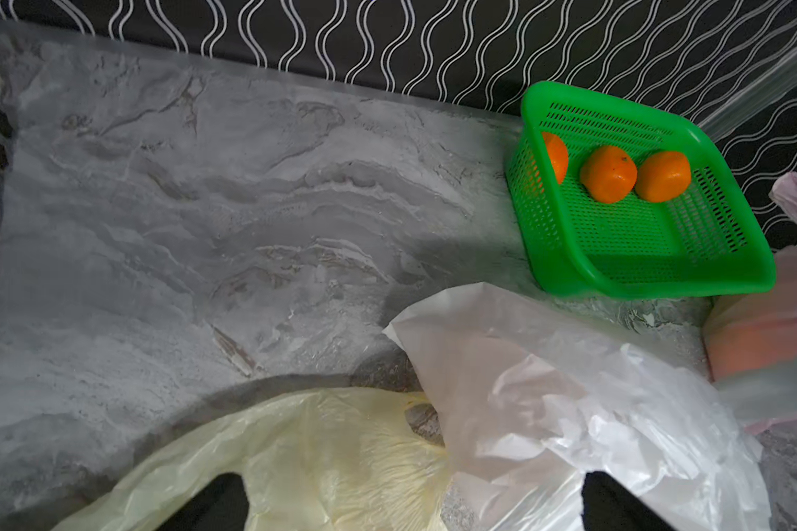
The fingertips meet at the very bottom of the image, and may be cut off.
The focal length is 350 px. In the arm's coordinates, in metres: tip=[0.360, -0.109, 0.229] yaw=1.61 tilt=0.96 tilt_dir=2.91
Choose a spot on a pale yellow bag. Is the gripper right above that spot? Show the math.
Pale yellow bag: at (304, 488)
Where the gripper would land: (326, 481)
Offset right in the image ≈ -0.015 m
Offset up in the image ≈ -0.003 m
Image right, in the arm's axes = (cos(yaw), sin(yaw)) = (cos(1.61), sin(1.61)) = (-0.039, 0.999)
Image up, in the arm's axes = (-sin(yaw), cos(yaw)) = (-0.999, -0.039)
Move = offset right × image right + offset up × image up = -0.015 × (-0.039, 0.999) + (-0.003) × (-0.999, -0.039) = (0.004, -0.015) m
Target = tip + move = (0.360, -0.109) + (0.004, -0.015) = (0.364, -0.124) m
Length of the move = √(0.004² + (-0.015)²) = 0.016 m
Lined up (within 0.02 m)? 0.016 < 0.02, so yes
